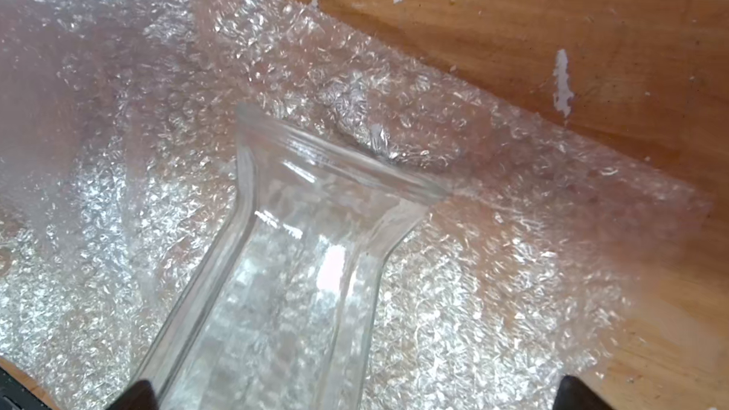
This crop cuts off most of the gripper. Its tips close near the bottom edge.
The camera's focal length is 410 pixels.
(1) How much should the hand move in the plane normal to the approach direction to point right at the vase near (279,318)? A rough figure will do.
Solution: 2 in to the left, 4 in down
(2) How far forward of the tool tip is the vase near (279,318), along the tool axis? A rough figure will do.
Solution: 4 in
